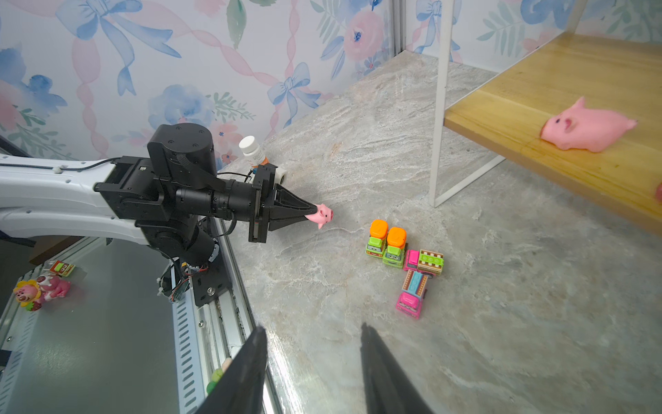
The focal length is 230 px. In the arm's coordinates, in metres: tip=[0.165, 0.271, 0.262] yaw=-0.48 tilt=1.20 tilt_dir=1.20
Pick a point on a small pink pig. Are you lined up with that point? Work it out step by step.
Small pink pig: pixel (322, 216)
Where the gripper would land, going straight down: (371, 392)
Error right in the image ≈ -0.036 m
Error up in the image ≈ 0.211 m
Image right, in the arm's axes = (cos(yaw), sin(yaw)) = (cos(-0.48), sin(-0.48)) = (0.887, -0.462)
Image up, in the arm's axes = (-sin(yaw), cos(yaw)) = (0.462, 0.887)
Move = error right × image right + error up × image up = -0.036 × (0.887, -0.462) + 0.211 × (0.462, 0.887) = (0.066, 0.204) m
New position = tip + move = (0.165, 0.271) + (0.066, 0.204) = (0.231, 0.475) m
Length of the move = √(0.066² + 0.204²) = 0.214 m
Lined up (within 0.02 m)? 0.214 ≥ 0.02, so no
